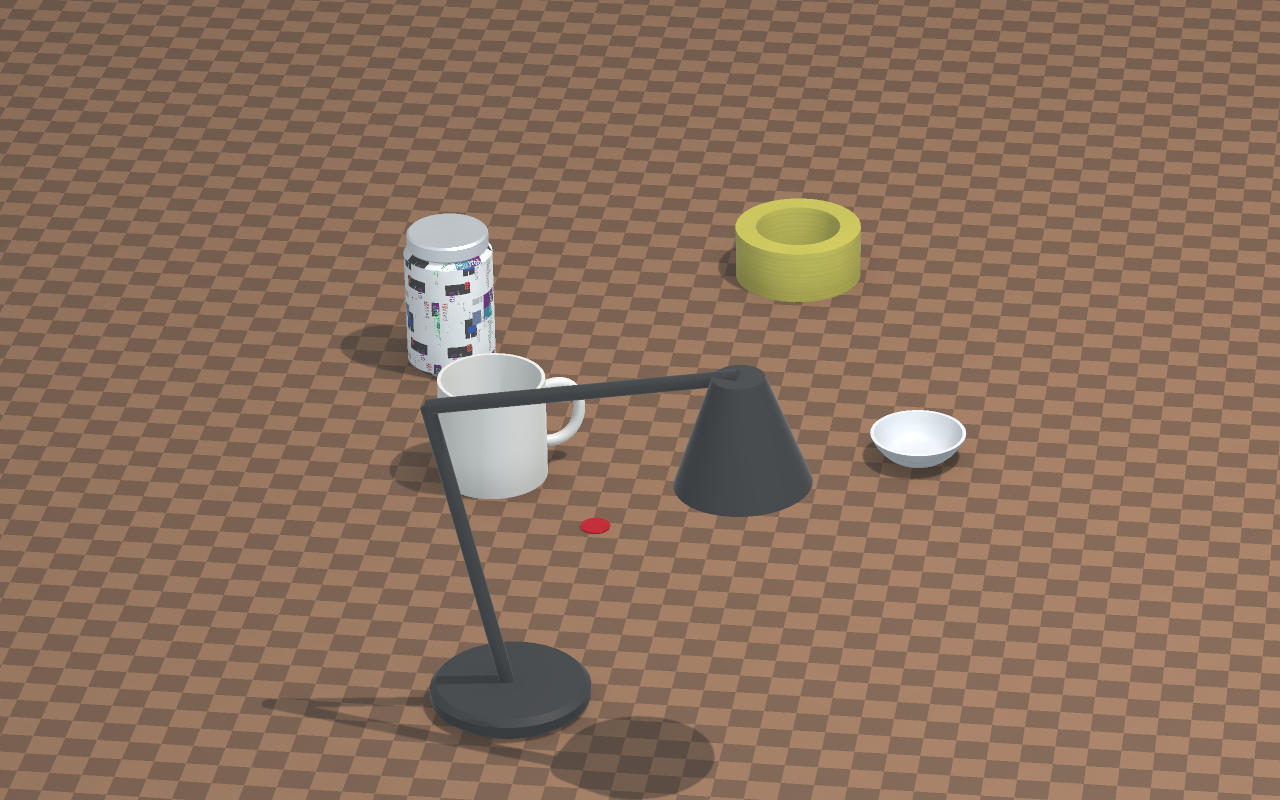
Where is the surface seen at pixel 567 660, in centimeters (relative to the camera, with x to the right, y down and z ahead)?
(-5.7, 20.5, 417.7)

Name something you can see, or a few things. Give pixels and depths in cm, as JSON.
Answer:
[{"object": "jar", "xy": [448, 291], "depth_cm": 458.8}]

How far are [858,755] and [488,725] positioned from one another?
0.941 feet

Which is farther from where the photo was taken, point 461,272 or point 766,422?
point 461,272

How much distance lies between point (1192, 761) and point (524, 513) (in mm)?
656

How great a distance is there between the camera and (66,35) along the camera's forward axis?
528.7 centimetres

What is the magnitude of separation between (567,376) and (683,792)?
68.2cm

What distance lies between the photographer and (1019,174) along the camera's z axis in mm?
4972

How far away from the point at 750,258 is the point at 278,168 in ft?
1.70

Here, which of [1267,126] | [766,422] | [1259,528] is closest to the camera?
[766,422]

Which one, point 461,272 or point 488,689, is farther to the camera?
point 461,272

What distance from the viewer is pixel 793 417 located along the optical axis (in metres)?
4.56

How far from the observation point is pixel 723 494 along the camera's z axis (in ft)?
12.97

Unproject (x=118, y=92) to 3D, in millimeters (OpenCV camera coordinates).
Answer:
(-508, -299, 5166)

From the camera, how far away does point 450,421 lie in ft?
14.52

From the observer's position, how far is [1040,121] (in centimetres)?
507.3

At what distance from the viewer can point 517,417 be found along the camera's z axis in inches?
173.75

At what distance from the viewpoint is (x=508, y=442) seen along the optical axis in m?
4.42
